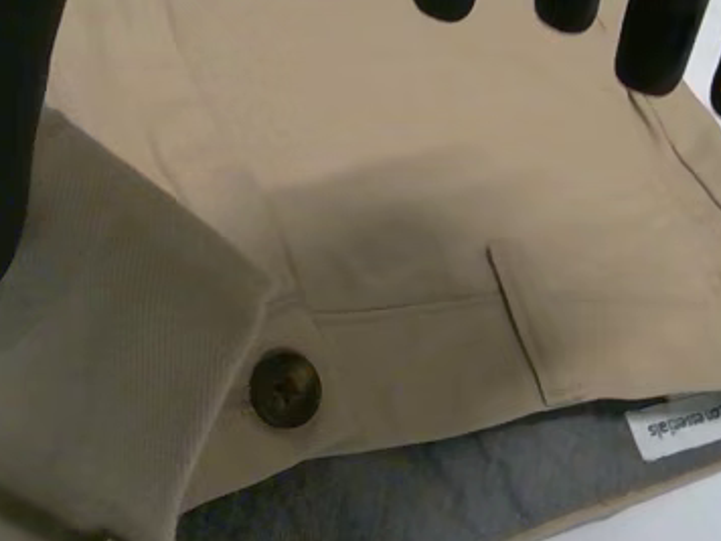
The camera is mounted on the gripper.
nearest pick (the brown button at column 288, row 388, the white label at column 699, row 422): The brown button.
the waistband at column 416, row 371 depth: 22.5 centimeters.
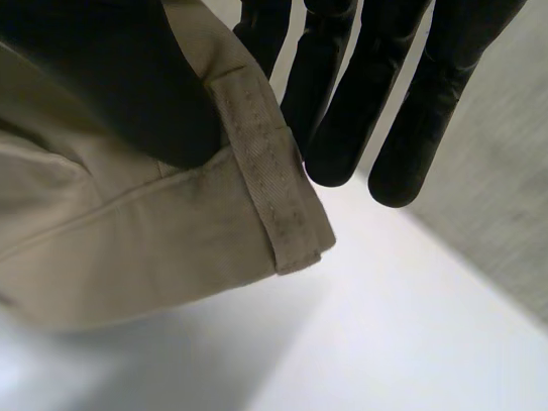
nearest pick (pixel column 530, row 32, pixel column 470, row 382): Pixel column 470, row 382.
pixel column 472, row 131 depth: 57.1 centimeters.
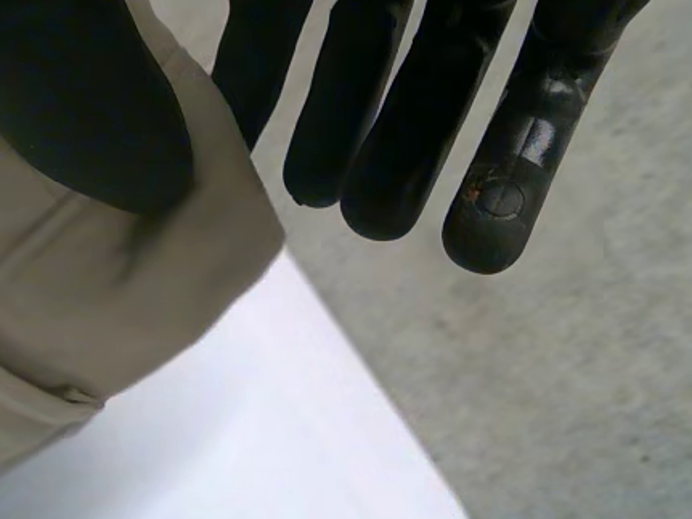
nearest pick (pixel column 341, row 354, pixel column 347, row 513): Pixel column 347, row 513.
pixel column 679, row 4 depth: 59.5 centimeters.
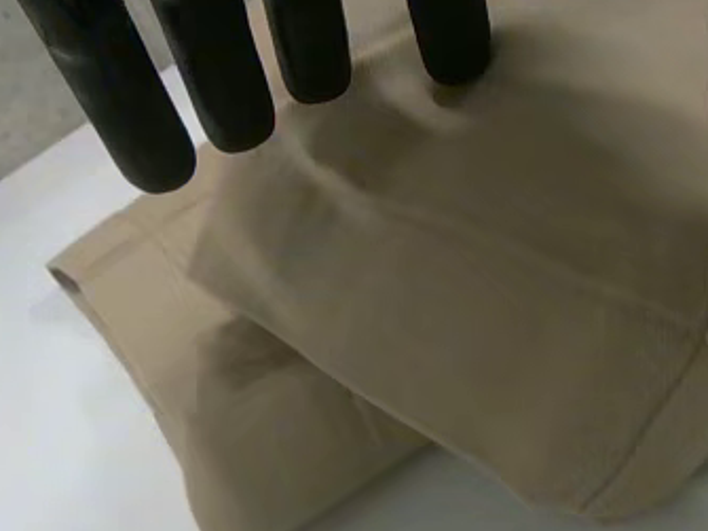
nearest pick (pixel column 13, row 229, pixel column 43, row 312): Pixel column 43, row 312.
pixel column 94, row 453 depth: 22.5 centimeters.
